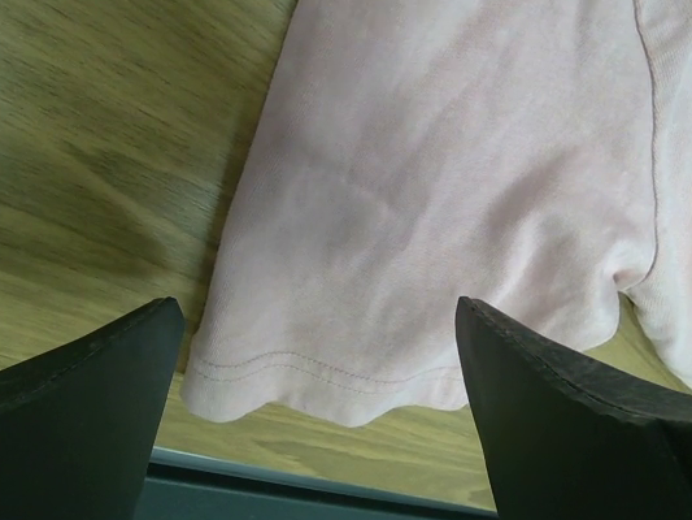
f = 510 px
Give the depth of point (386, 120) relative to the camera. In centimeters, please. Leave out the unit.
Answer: 14.6
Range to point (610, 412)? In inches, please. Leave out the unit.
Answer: 2.7
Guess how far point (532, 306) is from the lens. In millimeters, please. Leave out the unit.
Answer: 227
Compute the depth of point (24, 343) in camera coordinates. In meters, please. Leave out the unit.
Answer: 0.156
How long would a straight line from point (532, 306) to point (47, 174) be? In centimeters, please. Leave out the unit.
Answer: 19.3
